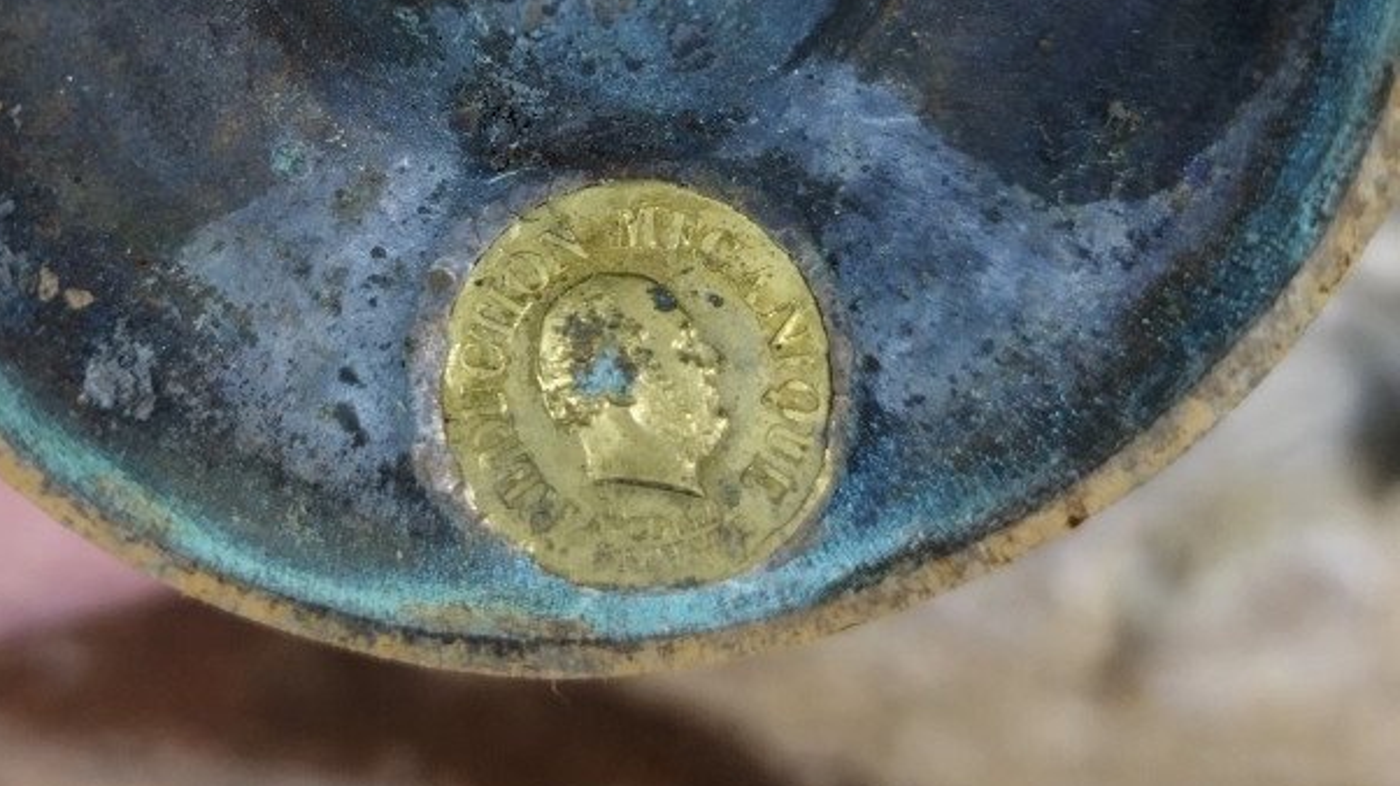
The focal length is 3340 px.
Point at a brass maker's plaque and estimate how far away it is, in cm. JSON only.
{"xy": [640, 387], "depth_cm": 14.9}
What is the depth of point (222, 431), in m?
0.15
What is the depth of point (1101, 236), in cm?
14.9
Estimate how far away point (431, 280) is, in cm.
15.3
